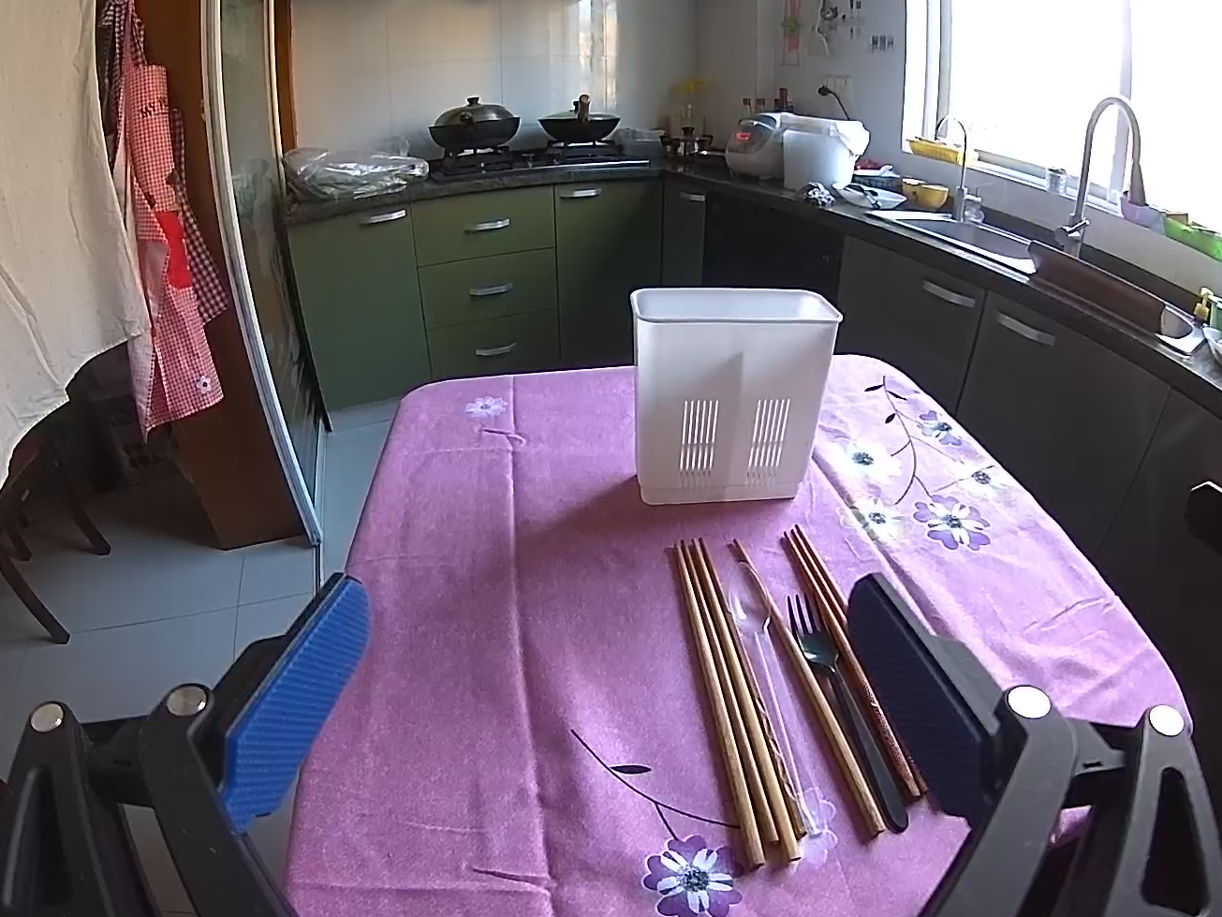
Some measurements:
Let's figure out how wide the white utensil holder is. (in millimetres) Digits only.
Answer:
139
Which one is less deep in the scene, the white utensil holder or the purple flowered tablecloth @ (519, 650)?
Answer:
purple flowered tablecloth
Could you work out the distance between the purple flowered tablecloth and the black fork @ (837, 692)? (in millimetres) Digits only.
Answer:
197
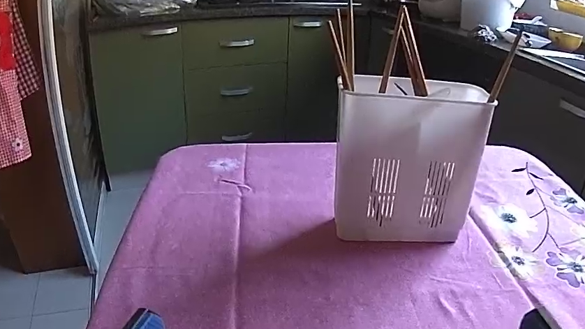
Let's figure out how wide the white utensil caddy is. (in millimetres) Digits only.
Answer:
137
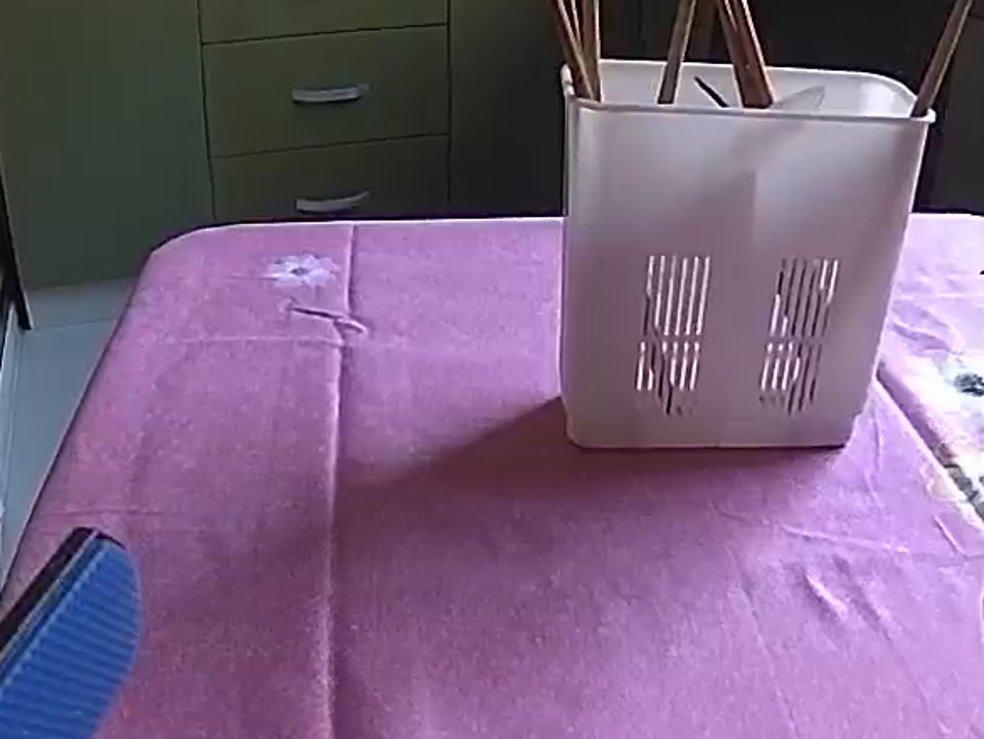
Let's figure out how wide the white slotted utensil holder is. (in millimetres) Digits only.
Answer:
137
